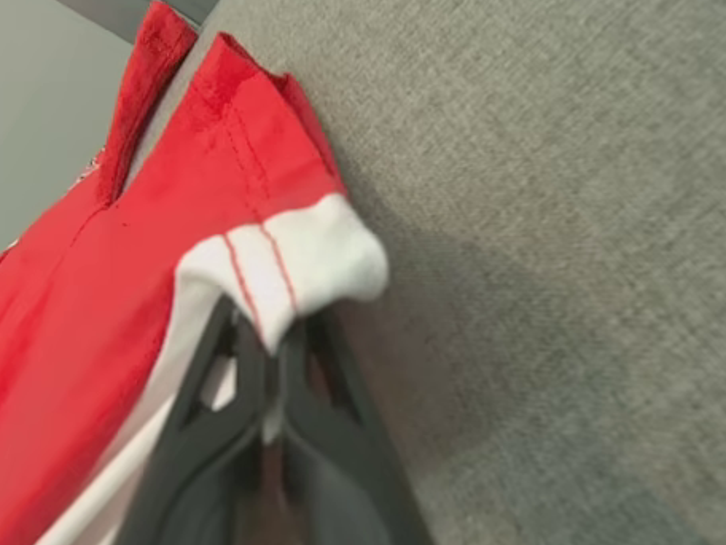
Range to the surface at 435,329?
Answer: Approximately 138 mm.
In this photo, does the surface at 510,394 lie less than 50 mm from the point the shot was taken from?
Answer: No.
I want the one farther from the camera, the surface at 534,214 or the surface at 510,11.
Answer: The surface at 510,11.
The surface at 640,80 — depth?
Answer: Approximately 128 mm.
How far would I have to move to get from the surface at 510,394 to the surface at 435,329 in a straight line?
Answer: Approximately 19 mm.
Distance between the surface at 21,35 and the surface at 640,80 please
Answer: Approximately 489 mm.
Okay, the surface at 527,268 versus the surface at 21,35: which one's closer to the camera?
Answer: The surface at 527,268.
